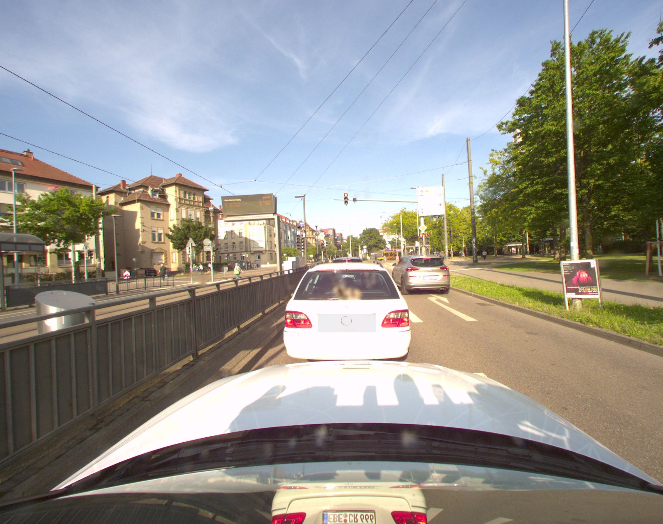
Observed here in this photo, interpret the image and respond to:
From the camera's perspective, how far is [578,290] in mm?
6130

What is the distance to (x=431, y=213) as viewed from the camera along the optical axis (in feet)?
60.6

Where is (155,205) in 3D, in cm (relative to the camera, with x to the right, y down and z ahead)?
(-2974, -952, 4797)

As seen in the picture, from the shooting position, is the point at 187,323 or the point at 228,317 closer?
the point at 187,323

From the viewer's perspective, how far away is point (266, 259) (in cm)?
7793

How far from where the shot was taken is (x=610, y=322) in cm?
490

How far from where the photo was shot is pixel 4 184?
3540cm

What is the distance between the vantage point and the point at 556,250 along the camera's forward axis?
27.4 meters

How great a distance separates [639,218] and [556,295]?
7.20m

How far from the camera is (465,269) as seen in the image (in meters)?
21.8

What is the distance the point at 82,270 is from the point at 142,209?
1289 cm

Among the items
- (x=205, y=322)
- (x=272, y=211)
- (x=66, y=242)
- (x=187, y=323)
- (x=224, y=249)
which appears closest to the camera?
(x=187, y=323)

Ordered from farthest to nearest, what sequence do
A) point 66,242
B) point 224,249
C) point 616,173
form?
point 224,249 > point 66,242 > point 616,173

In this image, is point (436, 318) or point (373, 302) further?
point (436, 318)

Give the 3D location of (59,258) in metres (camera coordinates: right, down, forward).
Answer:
(-35.94, -0.45, 38.37)

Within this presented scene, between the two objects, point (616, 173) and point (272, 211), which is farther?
point (616, 173)

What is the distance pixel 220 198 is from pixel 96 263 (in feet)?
111

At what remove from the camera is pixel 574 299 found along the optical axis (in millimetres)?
6219

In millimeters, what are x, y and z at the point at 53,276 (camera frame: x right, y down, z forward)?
(-31245, 1547, 32800)

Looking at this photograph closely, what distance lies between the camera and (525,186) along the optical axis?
14369mm

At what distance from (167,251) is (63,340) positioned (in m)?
48.6

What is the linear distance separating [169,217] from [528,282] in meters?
53.7

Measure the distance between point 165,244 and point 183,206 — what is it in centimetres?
730
